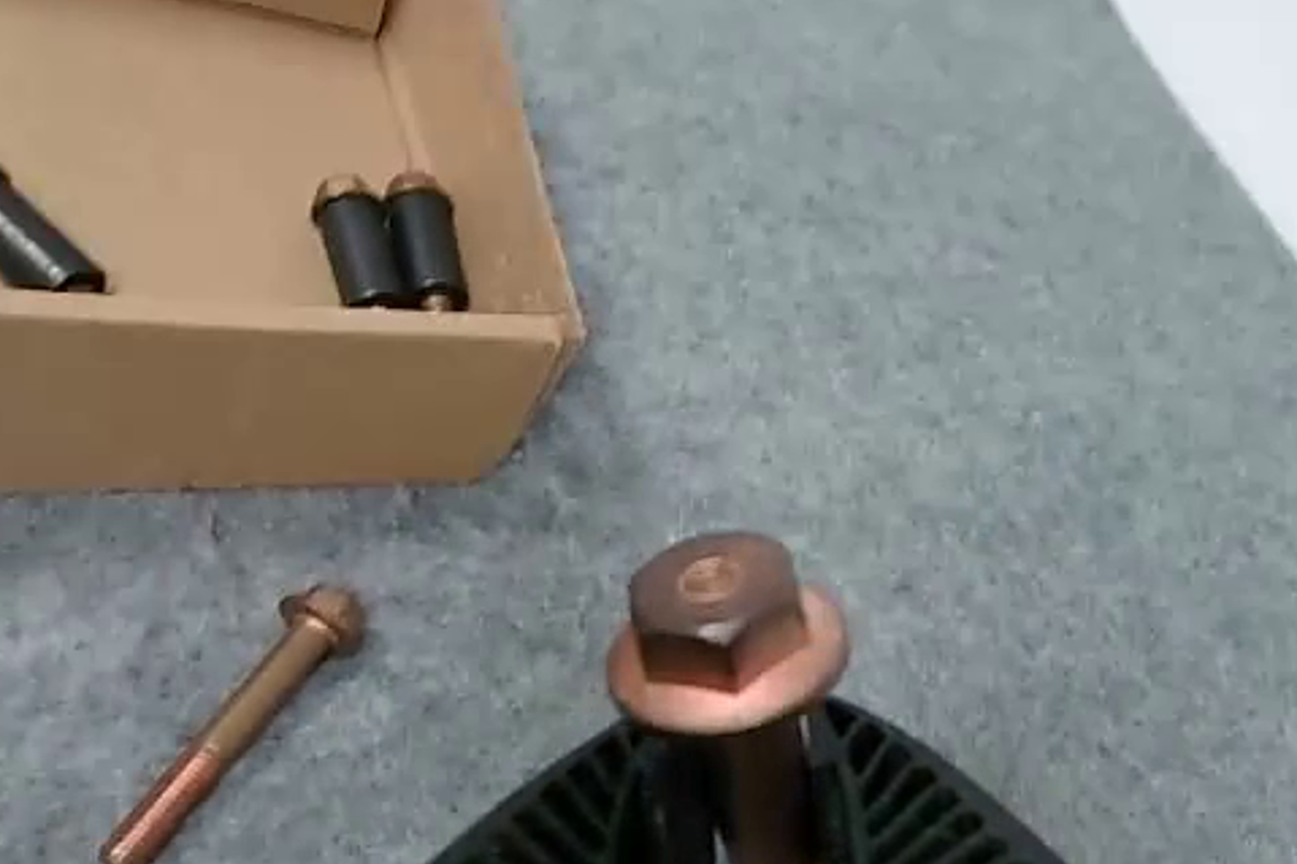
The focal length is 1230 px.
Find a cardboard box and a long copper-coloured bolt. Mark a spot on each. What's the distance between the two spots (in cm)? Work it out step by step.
Cardboard box: pixel (171, 123), depth ≈ 37.1 cm
Long copper-coloured bolt: pixel (323, 616), depth ≈ 29.8 cm
Difference across the image ≈ 16.0 cm
Depth difference = 37.1 - 29.8 = 7.3 cm
Total distance = √(difference across the image² + depth difference²) = √(16.0² + 7.3²) = 17.6 cm
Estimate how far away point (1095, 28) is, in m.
0.680
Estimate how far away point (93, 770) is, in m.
0.267
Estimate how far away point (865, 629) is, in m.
0.375
